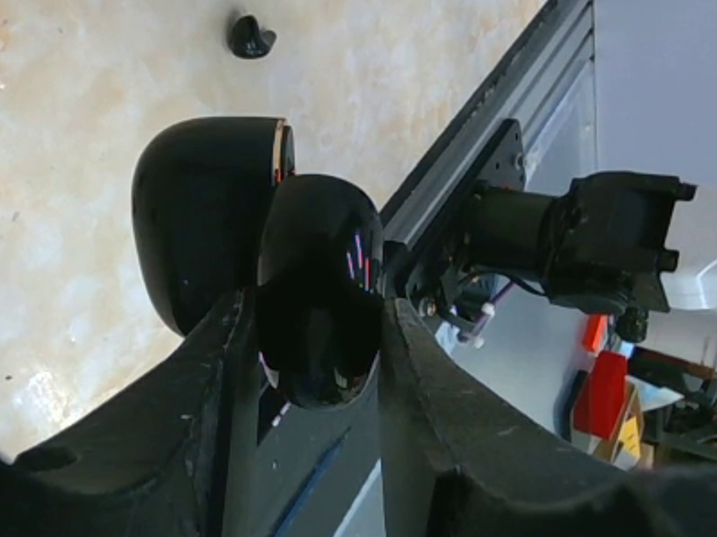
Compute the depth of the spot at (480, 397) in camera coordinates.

10.0 cm

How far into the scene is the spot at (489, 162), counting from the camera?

58.2 cm

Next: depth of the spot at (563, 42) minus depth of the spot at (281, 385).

56.0 cm

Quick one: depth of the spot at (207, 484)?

8.5 cm

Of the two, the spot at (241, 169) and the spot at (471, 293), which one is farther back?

the spot at (471, 293)

